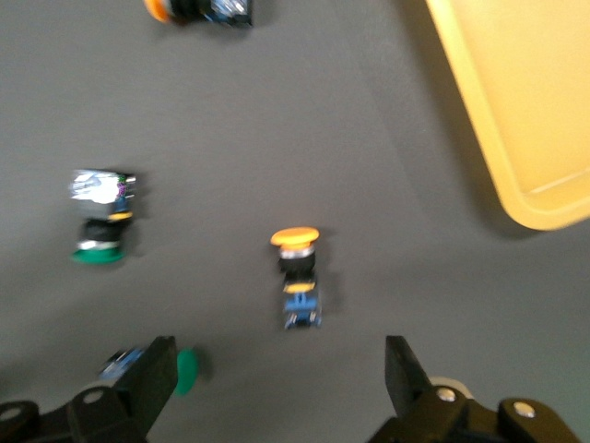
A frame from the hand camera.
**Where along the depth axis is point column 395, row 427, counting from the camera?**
Point column 395, row 427 appears at a camera distance of 8.4 centimeters.

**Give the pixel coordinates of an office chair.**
The camera can't see the office chair from here.

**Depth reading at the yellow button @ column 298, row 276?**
The yellow button @ column 298, row 276 has a depth from the camera of 29.3 centimeters.

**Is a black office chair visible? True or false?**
False.

